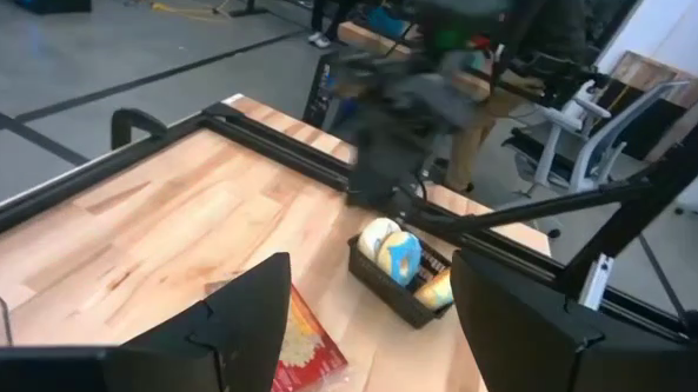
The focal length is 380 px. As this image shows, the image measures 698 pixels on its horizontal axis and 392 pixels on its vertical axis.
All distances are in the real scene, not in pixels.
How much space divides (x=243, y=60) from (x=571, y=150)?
2842mm

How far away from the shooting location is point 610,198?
588 millimetres

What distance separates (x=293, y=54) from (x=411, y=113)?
4.173 metres

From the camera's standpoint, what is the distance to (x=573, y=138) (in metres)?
2.181

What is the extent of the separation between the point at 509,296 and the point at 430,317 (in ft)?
1.425

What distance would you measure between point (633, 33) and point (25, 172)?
4.703 metres

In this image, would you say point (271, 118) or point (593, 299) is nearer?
point (593, 299)

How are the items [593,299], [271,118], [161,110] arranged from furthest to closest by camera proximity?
[161,110] → [271,118] → [593,299]

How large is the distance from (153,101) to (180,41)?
126.7cm

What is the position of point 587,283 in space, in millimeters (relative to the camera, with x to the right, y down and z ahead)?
(391, 143, 625)

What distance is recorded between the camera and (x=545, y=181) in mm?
2207

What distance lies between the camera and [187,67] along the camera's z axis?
10.151 feet

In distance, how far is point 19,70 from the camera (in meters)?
2.305

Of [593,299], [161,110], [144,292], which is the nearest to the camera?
[144,292]

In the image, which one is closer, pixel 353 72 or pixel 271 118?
pixel 353 72

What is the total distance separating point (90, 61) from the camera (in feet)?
8.742

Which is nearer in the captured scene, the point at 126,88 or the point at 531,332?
the point at 531,332

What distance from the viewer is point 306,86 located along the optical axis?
3559 millimetres

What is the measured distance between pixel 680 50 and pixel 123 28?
16.337ft

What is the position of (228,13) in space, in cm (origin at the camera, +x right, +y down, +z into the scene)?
(-147.7, -224.1, 464.3)

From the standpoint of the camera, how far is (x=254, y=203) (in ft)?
2.026

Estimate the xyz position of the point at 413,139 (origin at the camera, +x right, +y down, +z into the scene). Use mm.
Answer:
(57, -50, 338)

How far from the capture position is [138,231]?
1.623ft
